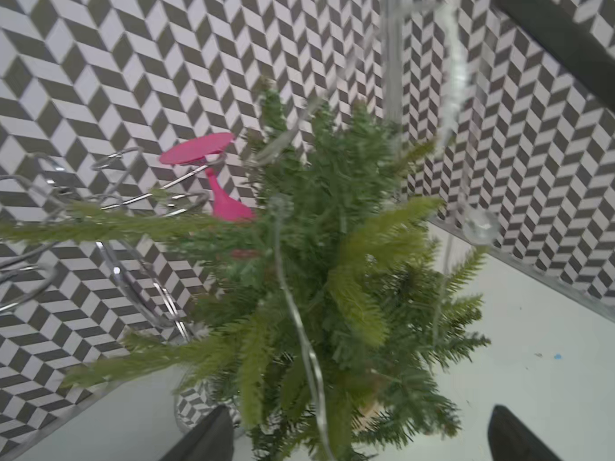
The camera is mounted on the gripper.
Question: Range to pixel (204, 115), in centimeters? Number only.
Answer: 45.9

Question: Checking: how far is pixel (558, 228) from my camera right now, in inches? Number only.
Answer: 19.6

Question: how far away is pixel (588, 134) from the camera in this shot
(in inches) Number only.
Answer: 15.8

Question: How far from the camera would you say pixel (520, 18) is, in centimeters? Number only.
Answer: 10.7

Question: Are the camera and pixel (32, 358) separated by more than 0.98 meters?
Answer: no

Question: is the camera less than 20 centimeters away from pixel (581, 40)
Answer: yes

